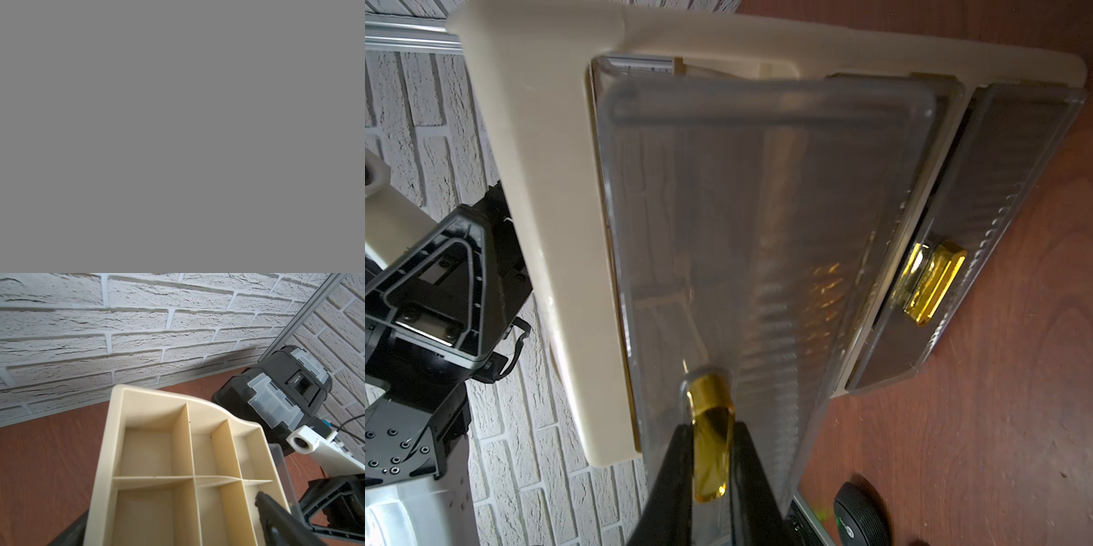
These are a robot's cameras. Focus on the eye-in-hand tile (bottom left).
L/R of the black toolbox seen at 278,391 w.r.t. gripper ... right
